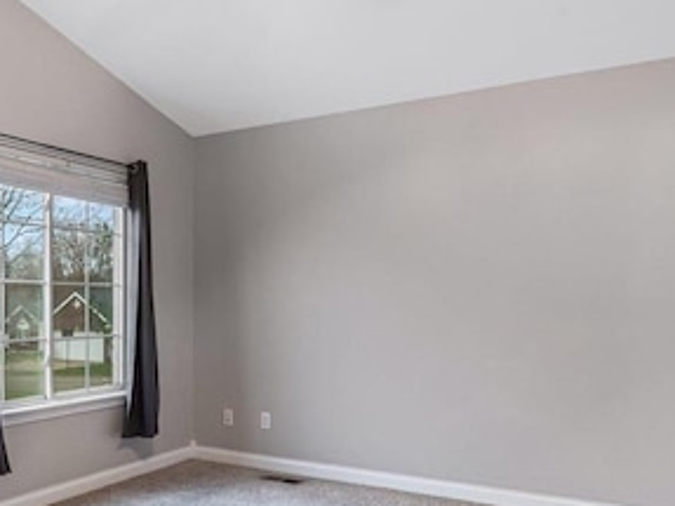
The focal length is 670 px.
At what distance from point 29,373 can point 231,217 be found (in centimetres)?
189

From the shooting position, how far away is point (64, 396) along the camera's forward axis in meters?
3.81

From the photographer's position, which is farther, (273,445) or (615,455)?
(273,445)

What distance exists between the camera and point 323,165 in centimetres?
466

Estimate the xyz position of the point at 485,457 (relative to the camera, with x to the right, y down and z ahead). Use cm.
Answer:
(84, 123, 415)

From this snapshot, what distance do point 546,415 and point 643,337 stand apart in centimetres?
64

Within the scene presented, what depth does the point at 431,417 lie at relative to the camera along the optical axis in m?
4.28

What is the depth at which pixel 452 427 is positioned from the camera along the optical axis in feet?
13.9

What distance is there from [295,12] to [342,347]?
6.85 feet

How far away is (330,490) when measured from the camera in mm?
4193

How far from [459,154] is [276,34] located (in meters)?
1.32

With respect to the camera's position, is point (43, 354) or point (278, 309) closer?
point (43, 354)

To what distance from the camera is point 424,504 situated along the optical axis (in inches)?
158

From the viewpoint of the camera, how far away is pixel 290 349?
15.3ft

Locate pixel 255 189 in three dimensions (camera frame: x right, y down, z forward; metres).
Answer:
(-0.63, -0.45, 4.84)

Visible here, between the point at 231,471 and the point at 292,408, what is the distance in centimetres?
62

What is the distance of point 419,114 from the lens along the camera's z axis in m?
4.45

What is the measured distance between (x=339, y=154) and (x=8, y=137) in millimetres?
2147

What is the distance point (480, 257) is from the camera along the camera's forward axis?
168 inches

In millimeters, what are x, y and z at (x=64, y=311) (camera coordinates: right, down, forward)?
(-1717, 366, 3919)

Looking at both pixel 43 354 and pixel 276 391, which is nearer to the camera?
pixel 43 354
